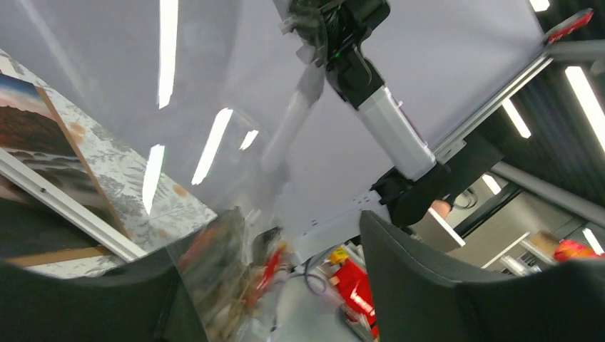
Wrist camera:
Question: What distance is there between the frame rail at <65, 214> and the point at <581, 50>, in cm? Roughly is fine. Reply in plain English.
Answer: The actual distance between the frame rail at <65, 214> and the point at <581, 50> is close to 113cm.

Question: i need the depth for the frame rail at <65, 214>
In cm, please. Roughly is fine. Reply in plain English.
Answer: The frame rail at <65, 214> lies at roughly 41cm from the camera.

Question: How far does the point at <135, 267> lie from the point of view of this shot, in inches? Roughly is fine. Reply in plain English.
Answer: Measured from the camera, the point at <135, 267> is 3in away.

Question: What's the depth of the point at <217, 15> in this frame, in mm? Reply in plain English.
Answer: The z-distance from the camera to the point at <217, 15> is 699mm.

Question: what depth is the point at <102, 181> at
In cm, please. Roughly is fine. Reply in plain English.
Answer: The distance between the lens and the point at <102, 181> is 55cm.

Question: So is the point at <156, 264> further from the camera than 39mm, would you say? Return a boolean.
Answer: true

